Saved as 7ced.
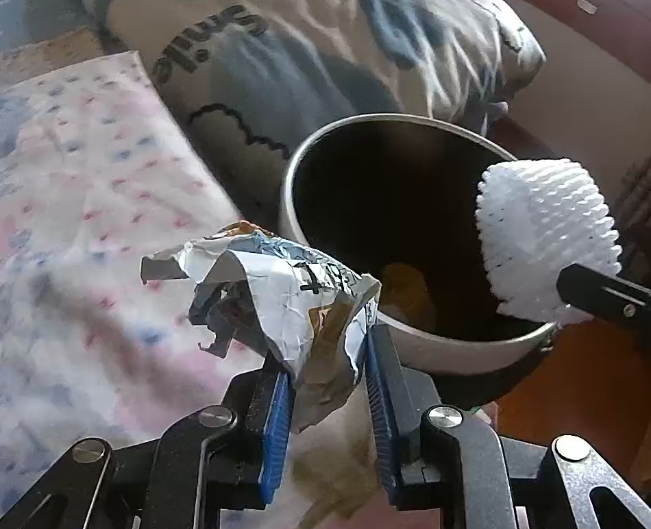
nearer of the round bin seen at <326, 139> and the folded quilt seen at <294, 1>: the round bin
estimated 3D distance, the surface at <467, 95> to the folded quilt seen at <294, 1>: 24.2 centimetres
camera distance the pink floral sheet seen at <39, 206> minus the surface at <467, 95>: -26.1 centimetres
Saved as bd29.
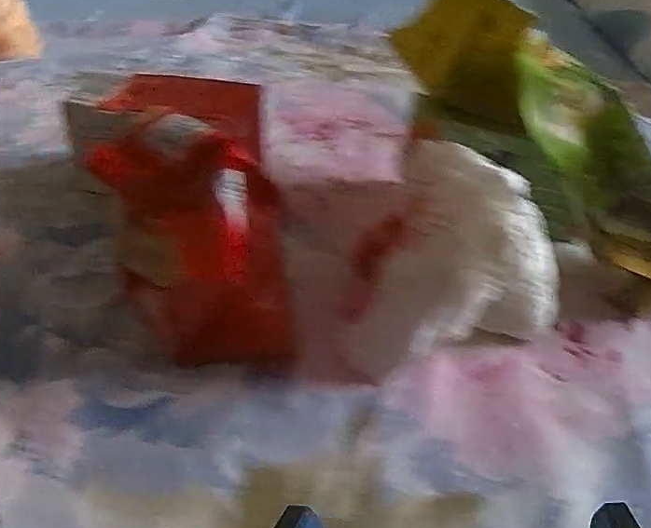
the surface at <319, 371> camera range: 17.9 centimetres
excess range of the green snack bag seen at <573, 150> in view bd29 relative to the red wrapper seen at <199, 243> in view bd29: 4.5 centimetres
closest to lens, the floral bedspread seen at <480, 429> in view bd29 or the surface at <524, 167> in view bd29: the floral bedspread seen at <480, 429> in view bd29
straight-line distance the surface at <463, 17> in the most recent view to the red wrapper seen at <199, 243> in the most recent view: 12.9 centimetres
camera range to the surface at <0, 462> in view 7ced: 12.7 centimetres
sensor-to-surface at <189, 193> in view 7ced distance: 24.3 centimetres
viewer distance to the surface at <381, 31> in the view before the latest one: 42.2 centimetres
